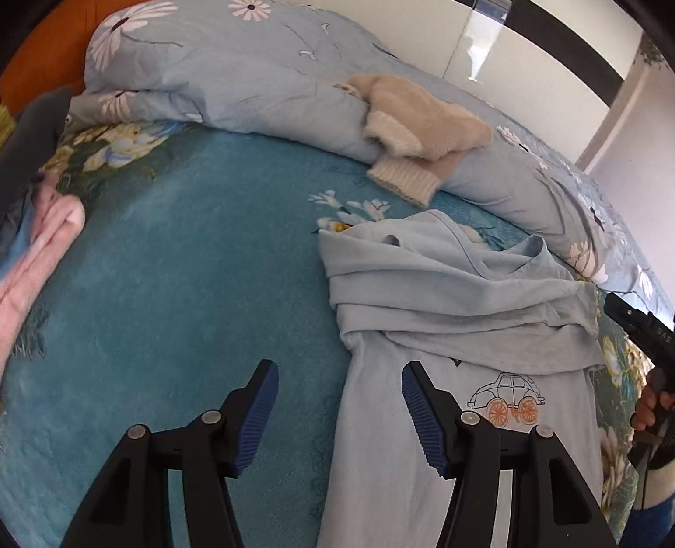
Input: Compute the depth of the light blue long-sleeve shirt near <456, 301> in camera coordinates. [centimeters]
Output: 19.7
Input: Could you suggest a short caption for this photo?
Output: Gripper reaching toward clothes on a bed
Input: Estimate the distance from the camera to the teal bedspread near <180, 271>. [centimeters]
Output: 19.6
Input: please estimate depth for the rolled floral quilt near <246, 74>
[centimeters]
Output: 30.4
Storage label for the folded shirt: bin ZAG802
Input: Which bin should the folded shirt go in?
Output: The folded shirt should go in bin ZAG802.
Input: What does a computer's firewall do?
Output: Blocks unwanted network traffic
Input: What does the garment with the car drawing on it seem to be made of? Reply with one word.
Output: Fabric
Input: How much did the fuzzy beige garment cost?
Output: I can't tell its price from the photo.
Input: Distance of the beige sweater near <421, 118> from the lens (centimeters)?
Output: 29.6
